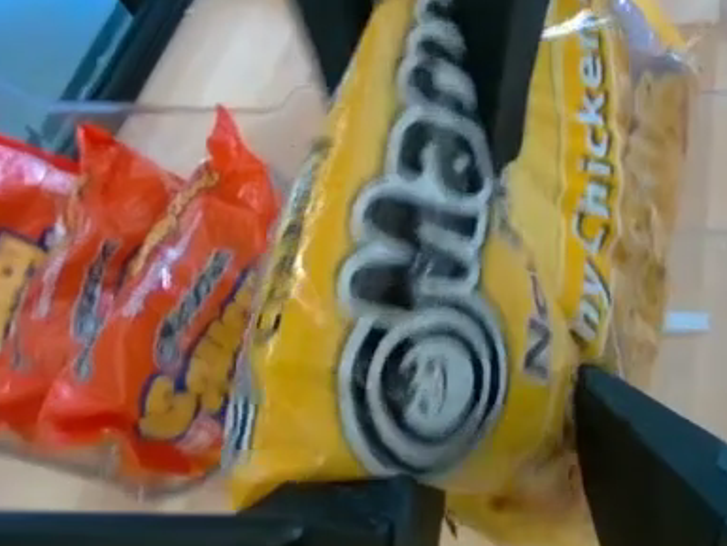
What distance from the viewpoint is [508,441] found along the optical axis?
8.7 cm

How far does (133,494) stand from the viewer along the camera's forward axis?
0.316m

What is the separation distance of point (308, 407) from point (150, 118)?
420mm

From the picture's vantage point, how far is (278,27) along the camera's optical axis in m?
0.457

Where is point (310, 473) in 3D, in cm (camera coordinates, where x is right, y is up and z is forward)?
(-0.6, -2.3, 7.0)

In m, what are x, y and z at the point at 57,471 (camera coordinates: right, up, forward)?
(-0.155, -0.102, 0.336)

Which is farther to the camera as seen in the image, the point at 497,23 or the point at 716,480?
the point at 497,23

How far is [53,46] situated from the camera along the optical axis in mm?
2134

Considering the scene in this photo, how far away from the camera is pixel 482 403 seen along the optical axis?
0.270 ft

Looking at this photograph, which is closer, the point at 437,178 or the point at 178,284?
the point at 437,178

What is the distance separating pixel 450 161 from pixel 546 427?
4.4cm

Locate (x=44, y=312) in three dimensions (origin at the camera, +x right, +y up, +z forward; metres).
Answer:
(-0.121, -0.015, 0.253)

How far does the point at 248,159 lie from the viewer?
0.247 metres

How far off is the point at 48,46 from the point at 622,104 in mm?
2387

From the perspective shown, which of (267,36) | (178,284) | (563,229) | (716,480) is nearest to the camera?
(716,480)

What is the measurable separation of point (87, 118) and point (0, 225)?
0.193 m

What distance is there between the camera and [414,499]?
0.222ft

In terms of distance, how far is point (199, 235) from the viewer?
238 mm

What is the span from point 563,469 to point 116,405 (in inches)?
6.42

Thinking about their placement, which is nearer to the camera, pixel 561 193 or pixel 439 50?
pixel 439 50

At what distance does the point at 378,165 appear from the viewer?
78 millimetres

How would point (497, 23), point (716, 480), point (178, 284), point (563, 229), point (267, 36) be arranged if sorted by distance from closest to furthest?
point (716, 480) < point (497, 23) < point (563, 229) < point (178, 284) < point (267, 36)

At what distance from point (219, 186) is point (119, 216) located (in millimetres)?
50
